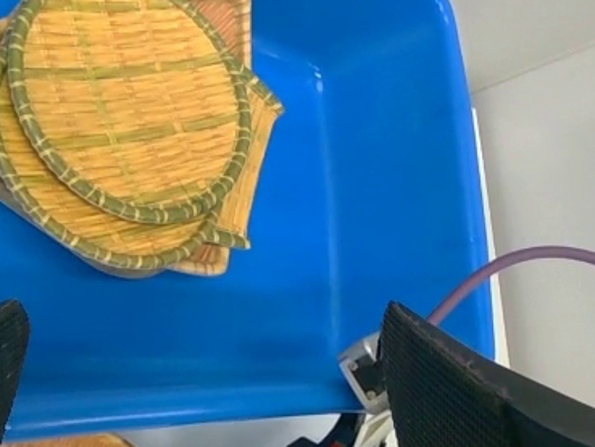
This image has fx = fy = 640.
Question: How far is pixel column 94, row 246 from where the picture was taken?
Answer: 0.363 metres

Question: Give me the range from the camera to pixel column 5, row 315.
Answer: 0.128 metres

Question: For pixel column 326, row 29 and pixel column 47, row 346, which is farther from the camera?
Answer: Pixel column 326, row 29

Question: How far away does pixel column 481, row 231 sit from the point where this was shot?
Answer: 0.552 metres

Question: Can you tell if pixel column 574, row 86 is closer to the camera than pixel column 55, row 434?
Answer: No

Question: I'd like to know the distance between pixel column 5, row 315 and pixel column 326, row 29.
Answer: 0.538 metres

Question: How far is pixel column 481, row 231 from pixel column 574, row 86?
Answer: 0.368 metres

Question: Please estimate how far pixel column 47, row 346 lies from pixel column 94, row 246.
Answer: 0.099 metres

